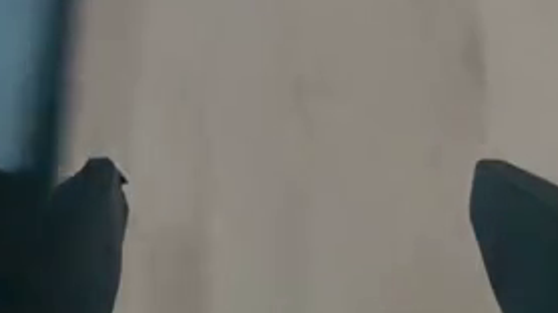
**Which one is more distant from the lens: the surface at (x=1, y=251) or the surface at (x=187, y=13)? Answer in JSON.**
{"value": "surface at (x=187, y=13)"}

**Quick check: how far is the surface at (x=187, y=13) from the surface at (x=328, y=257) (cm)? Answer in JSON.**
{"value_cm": 15.8}

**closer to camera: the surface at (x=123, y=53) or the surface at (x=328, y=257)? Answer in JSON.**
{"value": "surface at (x=328, y=257)"}

